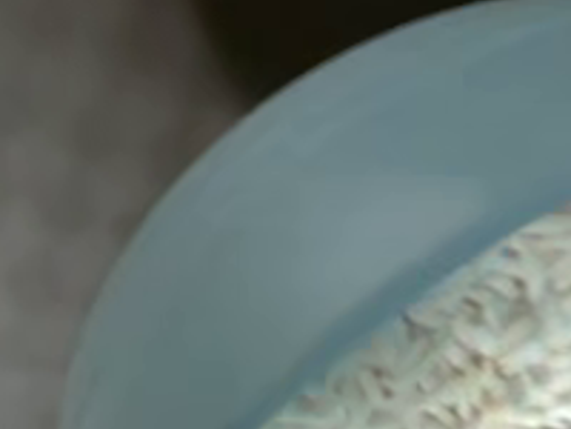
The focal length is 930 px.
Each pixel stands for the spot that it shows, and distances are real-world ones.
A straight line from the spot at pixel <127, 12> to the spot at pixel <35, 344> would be eight centimetres long.
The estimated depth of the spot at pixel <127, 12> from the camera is nineteen centimetres.
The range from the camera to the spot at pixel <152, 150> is twenty centimetres.
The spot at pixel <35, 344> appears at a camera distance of twenty centimetres.
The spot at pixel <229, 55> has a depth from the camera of twenty centimetres.
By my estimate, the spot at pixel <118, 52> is nineteen centimetres from the camera.
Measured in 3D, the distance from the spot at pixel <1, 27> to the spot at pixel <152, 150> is four centimetres.
